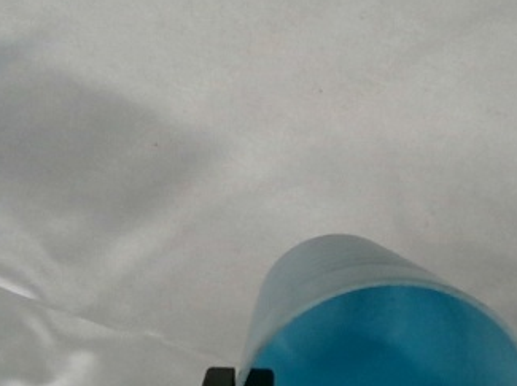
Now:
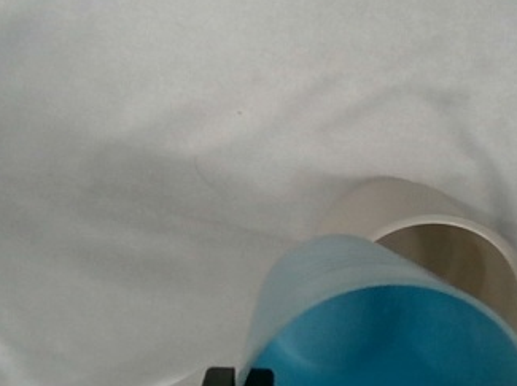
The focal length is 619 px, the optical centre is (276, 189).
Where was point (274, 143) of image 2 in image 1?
hidden
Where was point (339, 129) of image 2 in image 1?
hidden
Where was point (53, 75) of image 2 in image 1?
[222, 276]
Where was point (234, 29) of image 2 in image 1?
hidden
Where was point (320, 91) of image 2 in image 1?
hidden
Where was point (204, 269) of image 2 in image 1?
out of view
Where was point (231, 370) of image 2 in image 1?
on the gripper
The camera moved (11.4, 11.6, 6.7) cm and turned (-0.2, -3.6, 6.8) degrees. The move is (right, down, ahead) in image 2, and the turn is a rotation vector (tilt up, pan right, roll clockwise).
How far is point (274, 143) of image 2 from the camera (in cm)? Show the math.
In image 1: hidden, so can't triangulate
Depth by eye: about 33.6 cm
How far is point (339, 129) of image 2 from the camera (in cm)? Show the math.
In image 1: hidden, so can't triangulate
Depth by eye: about 33.6 cm
